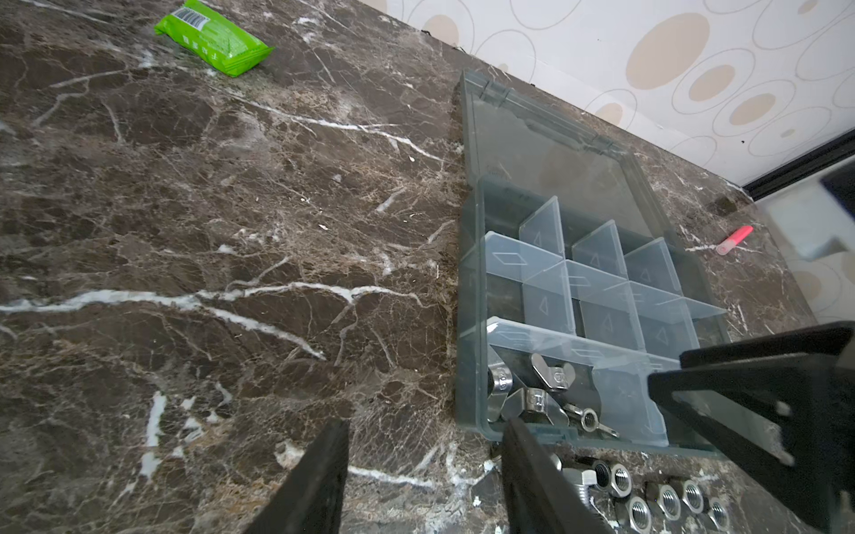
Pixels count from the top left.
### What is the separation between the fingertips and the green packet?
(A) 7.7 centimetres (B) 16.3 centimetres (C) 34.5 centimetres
(C) 34.5 centimetres

